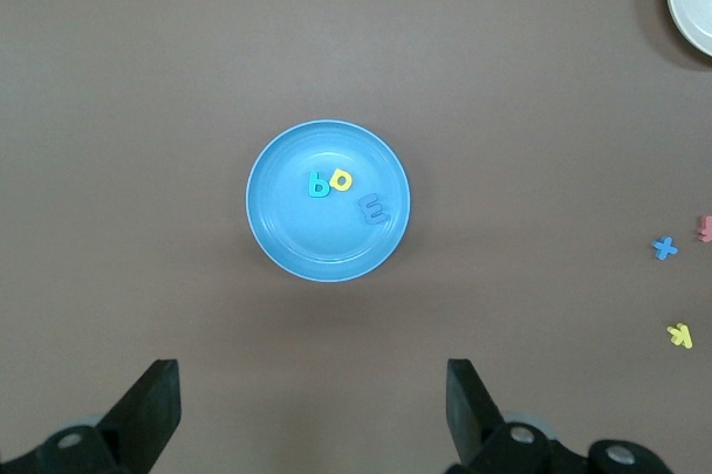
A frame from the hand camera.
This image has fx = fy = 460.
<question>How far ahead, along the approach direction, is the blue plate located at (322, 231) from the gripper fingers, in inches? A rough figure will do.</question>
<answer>16 inches</answer>
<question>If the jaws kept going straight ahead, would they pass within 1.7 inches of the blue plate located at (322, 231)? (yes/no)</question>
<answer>Yes</answer>
